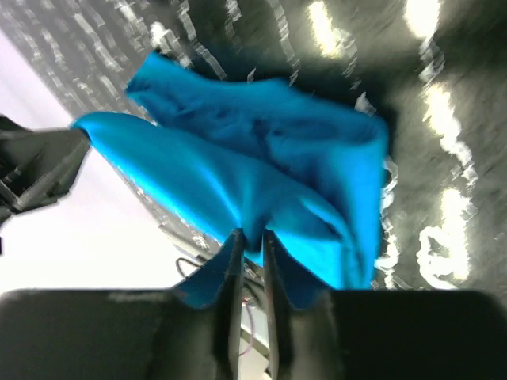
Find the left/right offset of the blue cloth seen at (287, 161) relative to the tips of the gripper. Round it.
For the fingers to line up with the blue cloth seen at (287, 161), the hand should shift 2 cm right.
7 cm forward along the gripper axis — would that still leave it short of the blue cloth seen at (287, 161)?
No.
